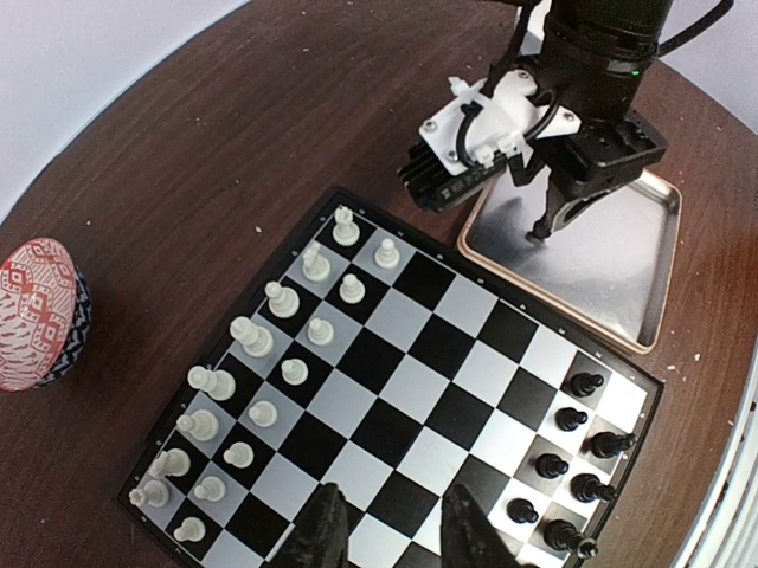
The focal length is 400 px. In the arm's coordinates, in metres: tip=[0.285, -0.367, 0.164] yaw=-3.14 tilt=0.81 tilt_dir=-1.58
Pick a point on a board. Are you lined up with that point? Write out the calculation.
Board: at (435, 391)
Spot straight below the gripper: (391, 472)
Gap right in the image ≈ 0.026 m
Gap up in the image ≈ 0.050 m
Image right, in the arm's axes = (cos(yaw), sin(yaw)) = (cos(-3.14), sin(-3.14)) = (-1.000, -0.002)
Image up, in the arm's axes = (-sin(yaw), cos(yaw)) = (0.002, -1.000)
Move = gap right × image right + gap up × image up = 0.026 × (-1.000, -0.002) + 0.050 × (0.002, -1.000) = (-0.026, -0.050) m
Goal = tip + move = (0.285, -0.367) + (-0.026, -0.050) = (0.259, -0.417) m
Distance to move = √((-0.026)² + (-0.050)²) = 0.056 m
Lined up (within 0.02 m)? 0.056 ≥ 0.02, so no
